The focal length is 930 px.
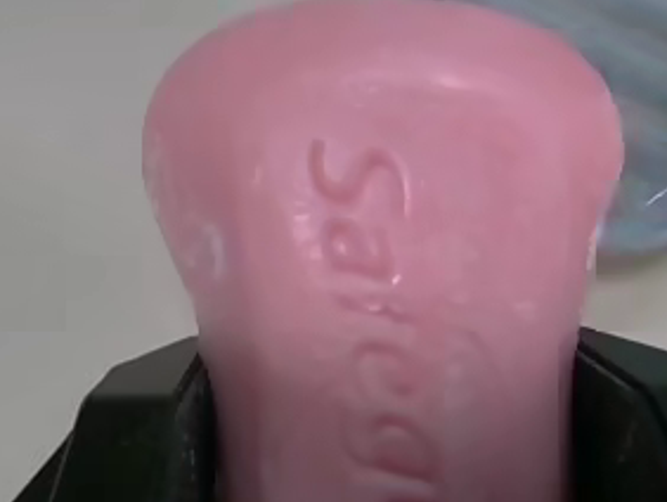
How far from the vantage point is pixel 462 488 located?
0.077 meters

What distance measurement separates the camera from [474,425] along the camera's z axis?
0.254 ft

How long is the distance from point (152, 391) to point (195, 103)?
0.085ft

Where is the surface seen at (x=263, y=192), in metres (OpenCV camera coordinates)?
(-0.006, -0.005, 0.077)

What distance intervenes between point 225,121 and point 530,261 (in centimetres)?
2.9

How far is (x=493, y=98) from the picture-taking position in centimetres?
8.1

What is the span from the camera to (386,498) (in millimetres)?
76

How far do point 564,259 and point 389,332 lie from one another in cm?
1.8

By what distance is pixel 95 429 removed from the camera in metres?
0.070

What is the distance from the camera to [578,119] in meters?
0.085

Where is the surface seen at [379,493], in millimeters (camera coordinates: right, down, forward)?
(4, 20, 76)

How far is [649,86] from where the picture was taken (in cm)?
14.5

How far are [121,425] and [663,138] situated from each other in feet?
0.333

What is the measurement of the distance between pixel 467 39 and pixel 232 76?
0.022 meters

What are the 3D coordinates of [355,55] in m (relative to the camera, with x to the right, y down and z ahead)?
(0.002, -0.017, 0.082)

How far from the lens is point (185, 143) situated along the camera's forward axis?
8.1 cm

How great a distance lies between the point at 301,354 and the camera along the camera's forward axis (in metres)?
0.077
